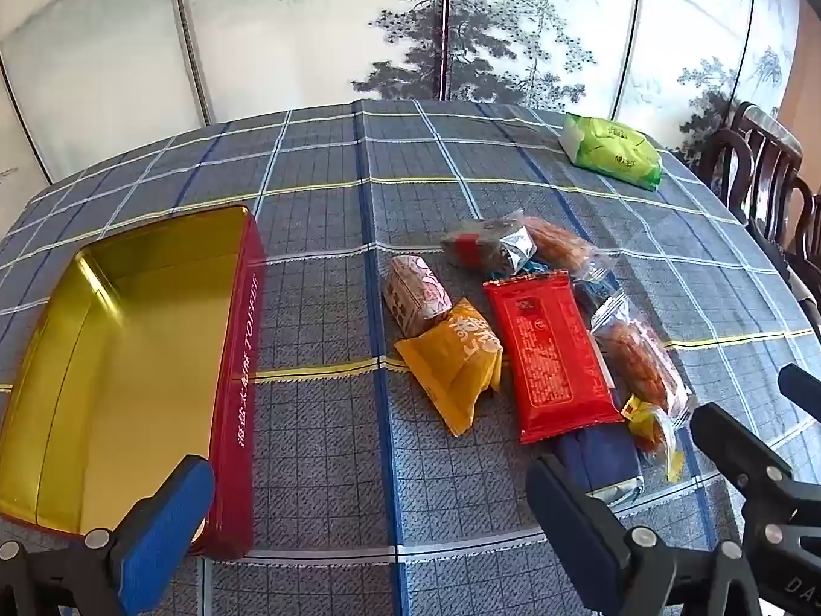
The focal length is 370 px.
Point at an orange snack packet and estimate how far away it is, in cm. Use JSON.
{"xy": [457, 359], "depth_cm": 19.4}
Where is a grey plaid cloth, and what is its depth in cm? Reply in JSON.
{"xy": [401, 585], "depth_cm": 15.3}
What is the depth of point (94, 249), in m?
0.252
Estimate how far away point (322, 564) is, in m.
0.163
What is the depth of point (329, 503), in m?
0.182
